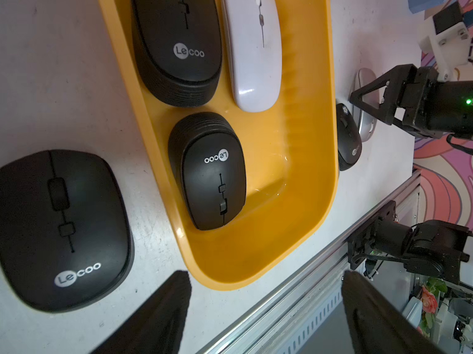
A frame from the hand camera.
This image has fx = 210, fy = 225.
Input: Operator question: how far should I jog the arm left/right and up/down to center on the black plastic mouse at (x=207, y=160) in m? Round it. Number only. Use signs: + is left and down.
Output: 0.04, -0.02
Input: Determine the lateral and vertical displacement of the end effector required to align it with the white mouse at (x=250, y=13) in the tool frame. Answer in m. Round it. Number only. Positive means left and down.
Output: 0.01, -0.12
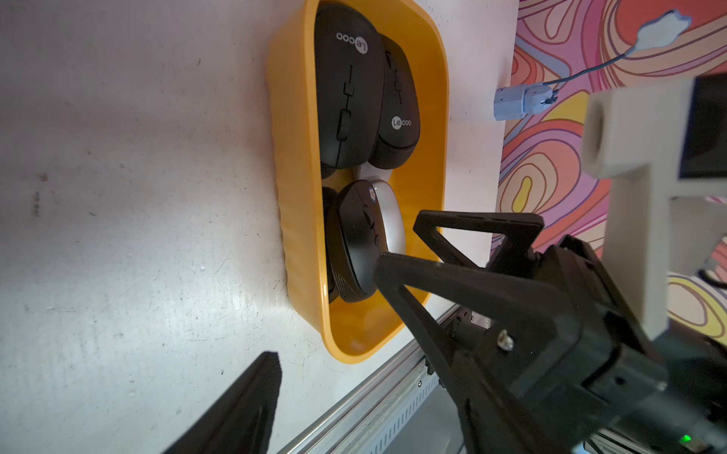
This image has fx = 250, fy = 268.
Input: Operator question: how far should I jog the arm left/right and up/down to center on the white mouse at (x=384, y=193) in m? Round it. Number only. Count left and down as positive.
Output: -0.02, 0.00
